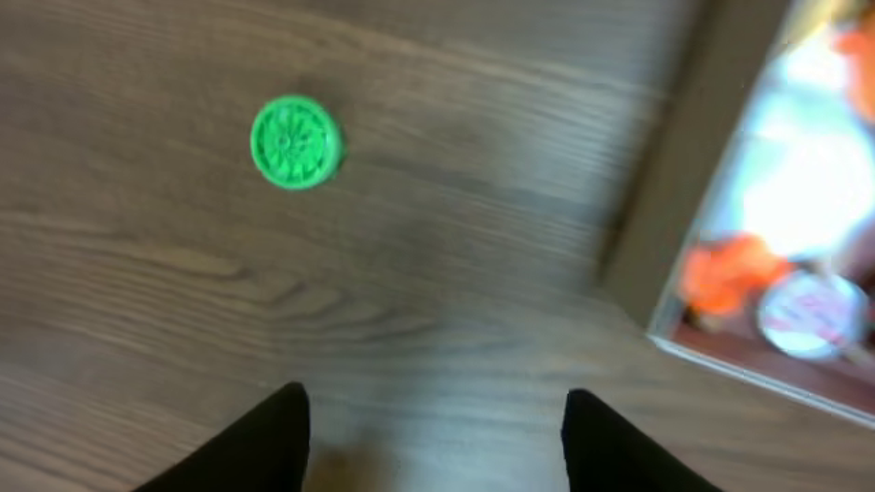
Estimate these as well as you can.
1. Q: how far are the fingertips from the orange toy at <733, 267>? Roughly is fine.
7 inches
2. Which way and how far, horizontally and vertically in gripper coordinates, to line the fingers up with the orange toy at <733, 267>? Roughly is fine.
5 inches right, 1 inch down
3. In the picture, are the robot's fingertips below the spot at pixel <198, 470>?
no
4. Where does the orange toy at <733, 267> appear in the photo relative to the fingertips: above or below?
above
